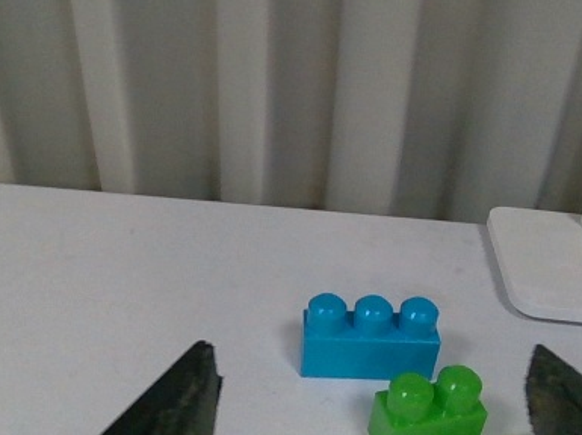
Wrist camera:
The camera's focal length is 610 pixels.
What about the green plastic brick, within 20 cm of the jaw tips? No.
